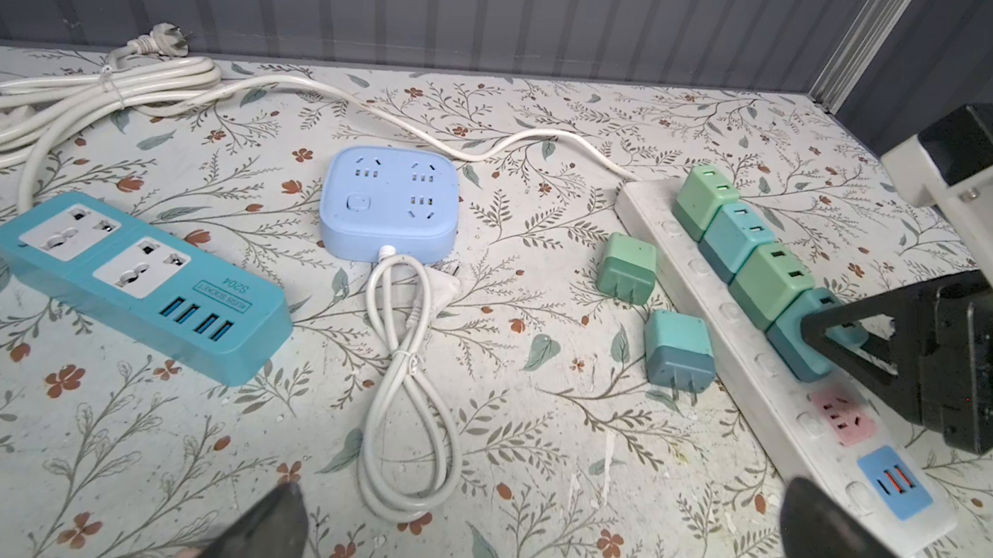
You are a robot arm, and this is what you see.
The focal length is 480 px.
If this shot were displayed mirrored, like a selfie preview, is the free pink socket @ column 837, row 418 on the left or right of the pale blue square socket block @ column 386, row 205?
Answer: left
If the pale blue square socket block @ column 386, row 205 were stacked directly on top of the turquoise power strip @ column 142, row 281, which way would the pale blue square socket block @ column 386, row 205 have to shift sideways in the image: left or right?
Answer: left
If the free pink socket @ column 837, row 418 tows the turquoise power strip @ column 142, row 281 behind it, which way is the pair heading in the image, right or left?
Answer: right
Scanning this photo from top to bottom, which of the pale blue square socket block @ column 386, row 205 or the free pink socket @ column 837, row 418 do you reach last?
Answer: the free pink socket
